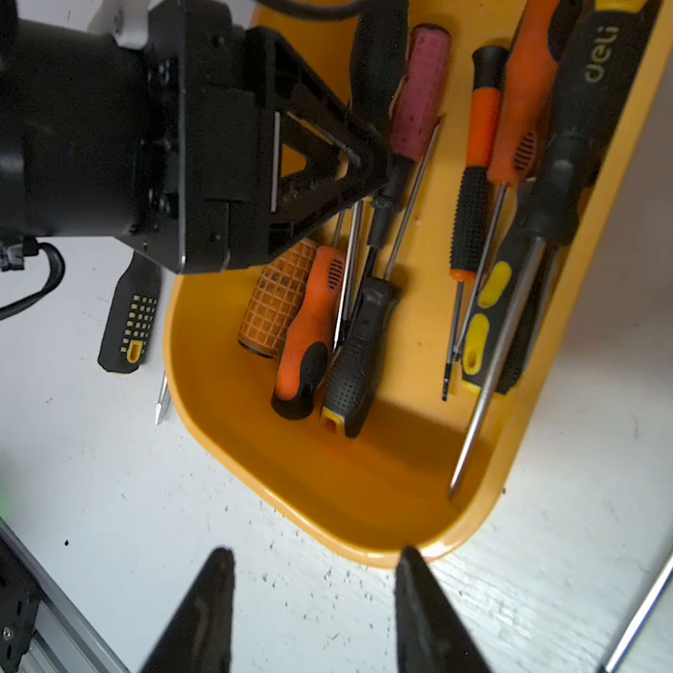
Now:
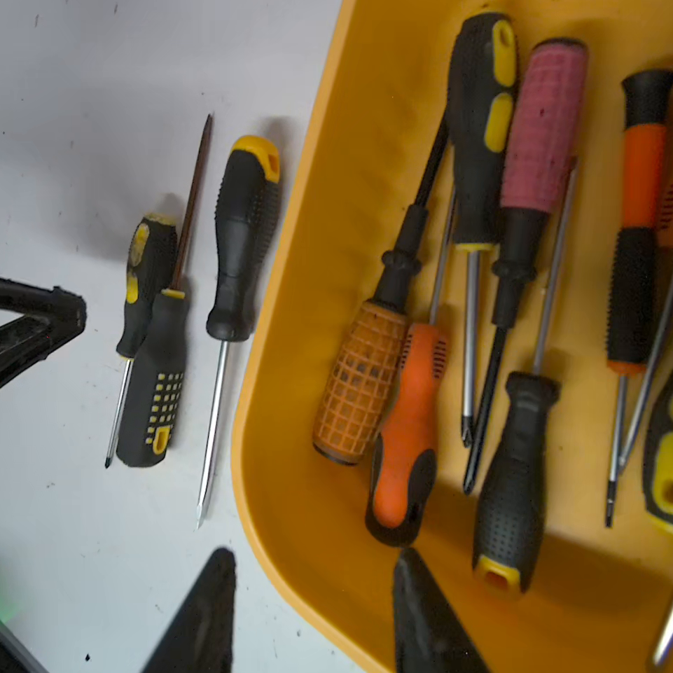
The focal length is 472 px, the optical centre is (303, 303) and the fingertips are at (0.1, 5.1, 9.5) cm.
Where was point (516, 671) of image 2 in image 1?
[340, 486]
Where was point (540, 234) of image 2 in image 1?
[406, 176]
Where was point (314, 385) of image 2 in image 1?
[242, 294]
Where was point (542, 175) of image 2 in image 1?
[414, 131]
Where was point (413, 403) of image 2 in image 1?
[311, 307]
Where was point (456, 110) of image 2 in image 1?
[365, 74]
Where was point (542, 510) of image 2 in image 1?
[375, 379]
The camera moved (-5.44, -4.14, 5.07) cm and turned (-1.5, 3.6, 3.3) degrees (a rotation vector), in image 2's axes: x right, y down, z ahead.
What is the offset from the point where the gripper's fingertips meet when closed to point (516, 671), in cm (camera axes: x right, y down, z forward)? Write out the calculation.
Same point in image 1: (340, 486)
Lens distortion: small
Corrected for the turn = (340, 486) rotated by (1.5, -3.6, -3.3) degrees = (320, 470)
Parallax in y = 470 - 671 = -201 px
Pixels from centre = 470 - 303 = 167 px
Depth = (focal length × move down - pixels from centre × move ahead) / parallax = (472 × (-4.14) - 167 × 5.07) / (-201) = (-1954.08 - 846.69) / (-201) = -2800.77 / (-201) = 13.9 cm
Right of the camera ≈ 6.3 cm
Down from the camera ≈ 10.1 cm
Offset = (right, down, depth) - fingertips = (6.3, 10.1, 13.9) - (0.1, 5.1, 9.5) = (6.2, 5.0, 4.4) cm
Between the fingers? no
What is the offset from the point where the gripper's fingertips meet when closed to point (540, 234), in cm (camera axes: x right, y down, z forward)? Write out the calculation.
Same point in image 1: (406, 176)
Lens distortion: small
Corrected for the turn = (406, 176) rotated by (1.5, -3.6, -3.3) degrees = (368, 159)
Parallax in x = 368 - 540 = -172 px
Pixels from centre = 368 - 303 = 65 px
Depth = (focal length × move right - pixels from centre × move ahead) / parallax = (472 × (-5.44) - 65 × 5.07) / (-172) = (-2567.68 - 329.55) / (-172) = -2897.23 / (-172) = 16.8 cm
Right of the camera ≈ 8.4 cm
Down from the camera ≈ -2.3 cm
Offset = (right, down, depth) - fingertips = (8.4, -2.3, 16.8) - (0.1, 5.1, 9.5) = (8.3, -7.4, 7.3) cm
Between the fingers? no
